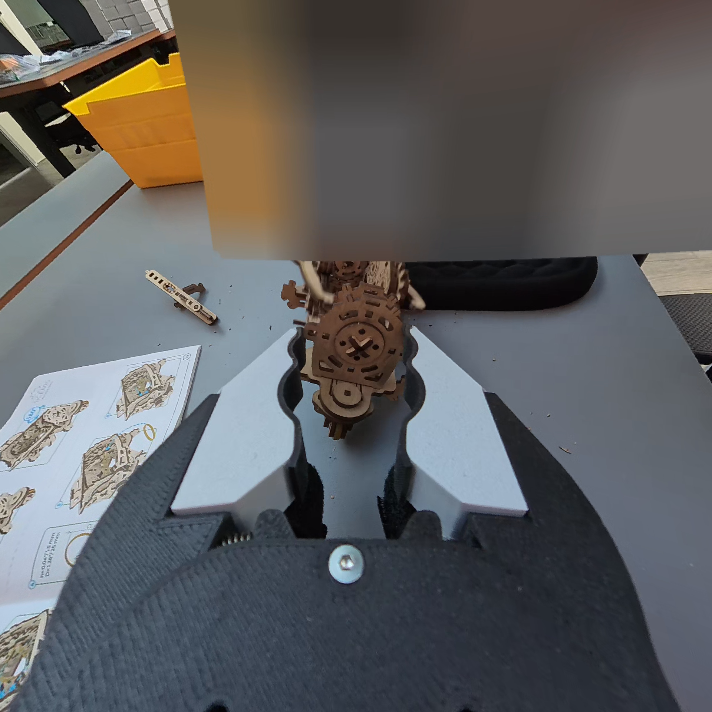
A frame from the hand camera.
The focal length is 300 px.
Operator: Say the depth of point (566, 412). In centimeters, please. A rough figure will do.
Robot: approximately 16 cm
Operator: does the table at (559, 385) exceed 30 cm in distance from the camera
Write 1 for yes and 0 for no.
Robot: 0
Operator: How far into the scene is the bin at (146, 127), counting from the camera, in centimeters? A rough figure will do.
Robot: approximately 36 cm
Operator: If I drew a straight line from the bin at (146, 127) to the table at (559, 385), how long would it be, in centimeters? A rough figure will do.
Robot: approximately 51 cm
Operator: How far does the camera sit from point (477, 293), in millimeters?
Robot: approximately 205 mm
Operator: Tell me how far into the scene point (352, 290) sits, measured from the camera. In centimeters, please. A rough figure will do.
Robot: approximately 14 cm
